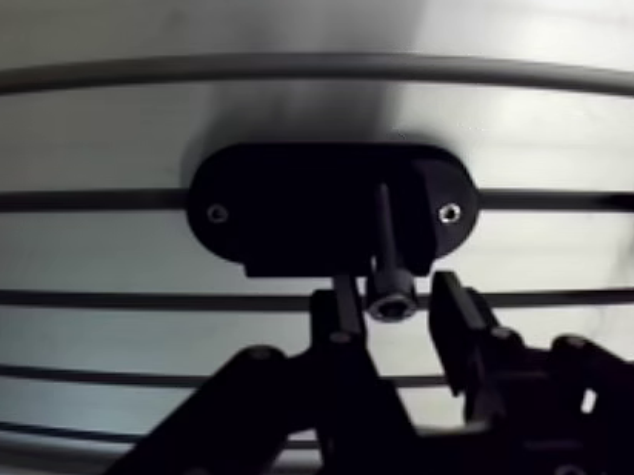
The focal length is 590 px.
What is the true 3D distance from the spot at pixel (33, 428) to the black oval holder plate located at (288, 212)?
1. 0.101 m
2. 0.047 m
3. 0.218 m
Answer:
3. 0.218 m
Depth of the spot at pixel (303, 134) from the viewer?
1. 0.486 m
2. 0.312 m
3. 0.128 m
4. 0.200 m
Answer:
4. 0.200 m
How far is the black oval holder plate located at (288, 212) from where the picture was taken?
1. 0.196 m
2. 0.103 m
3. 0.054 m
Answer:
1. 0.196 m
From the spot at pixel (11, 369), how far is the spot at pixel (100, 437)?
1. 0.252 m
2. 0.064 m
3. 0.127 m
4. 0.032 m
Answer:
2. 0.064 m
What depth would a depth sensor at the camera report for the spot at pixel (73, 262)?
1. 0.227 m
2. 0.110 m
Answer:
1. 0.227 m
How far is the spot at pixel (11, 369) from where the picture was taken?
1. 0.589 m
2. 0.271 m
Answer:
2. 0.271 m
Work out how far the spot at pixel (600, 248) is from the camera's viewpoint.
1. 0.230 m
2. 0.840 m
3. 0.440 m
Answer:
1. 0.230 m
